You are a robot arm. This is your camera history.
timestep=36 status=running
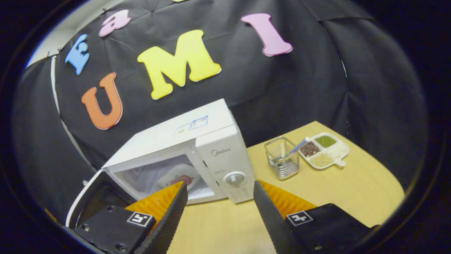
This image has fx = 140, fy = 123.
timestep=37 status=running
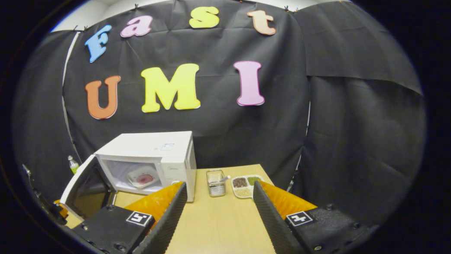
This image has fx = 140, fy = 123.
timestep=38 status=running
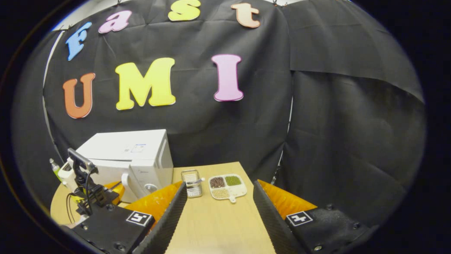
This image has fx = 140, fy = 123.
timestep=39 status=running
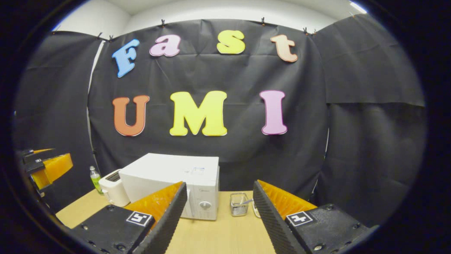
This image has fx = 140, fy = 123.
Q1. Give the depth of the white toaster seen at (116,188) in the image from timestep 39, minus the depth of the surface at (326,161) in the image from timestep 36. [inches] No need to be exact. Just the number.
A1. 3

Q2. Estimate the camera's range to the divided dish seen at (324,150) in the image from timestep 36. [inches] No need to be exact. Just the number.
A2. 15

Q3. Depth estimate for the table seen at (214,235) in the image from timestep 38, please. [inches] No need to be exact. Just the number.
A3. 13

